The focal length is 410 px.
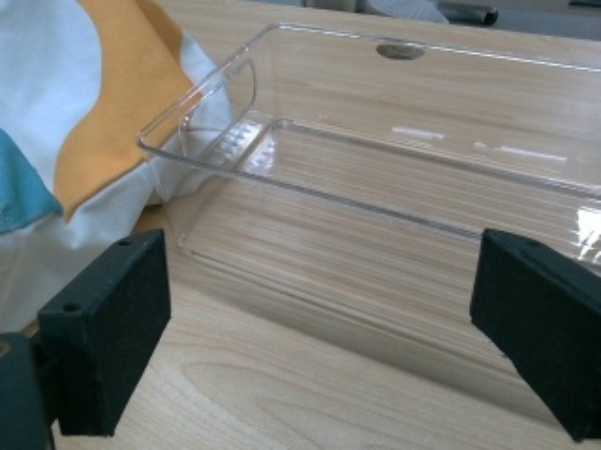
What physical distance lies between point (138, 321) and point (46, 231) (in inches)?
5.32

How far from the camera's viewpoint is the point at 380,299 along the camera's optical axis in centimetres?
21.7

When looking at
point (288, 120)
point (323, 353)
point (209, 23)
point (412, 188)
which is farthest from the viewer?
point (209, 23)

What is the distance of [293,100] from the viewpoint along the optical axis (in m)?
0.361

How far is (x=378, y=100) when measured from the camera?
35.8 cm

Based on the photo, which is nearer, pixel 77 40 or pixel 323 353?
pixel 323 353

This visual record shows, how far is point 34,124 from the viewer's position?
0.687ft

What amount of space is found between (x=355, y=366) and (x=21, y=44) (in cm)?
24.5

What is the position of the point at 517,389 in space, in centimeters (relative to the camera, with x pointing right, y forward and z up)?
(9.6, 18.3, -7.3)

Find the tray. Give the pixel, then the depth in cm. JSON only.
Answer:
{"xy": [414, 188], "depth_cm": 27.8}

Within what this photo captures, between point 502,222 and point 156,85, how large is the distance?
0.720 ft

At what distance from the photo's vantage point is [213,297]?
8.63 inches

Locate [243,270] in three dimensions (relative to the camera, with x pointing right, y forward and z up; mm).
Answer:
(-33, 231, -26)

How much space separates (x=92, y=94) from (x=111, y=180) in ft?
0.177

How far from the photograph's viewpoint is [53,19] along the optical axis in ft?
0.721

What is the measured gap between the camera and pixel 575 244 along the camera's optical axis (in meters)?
0.241

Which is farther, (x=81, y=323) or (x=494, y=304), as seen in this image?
(x=494, y=304)

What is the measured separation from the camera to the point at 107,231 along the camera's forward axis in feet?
0.697
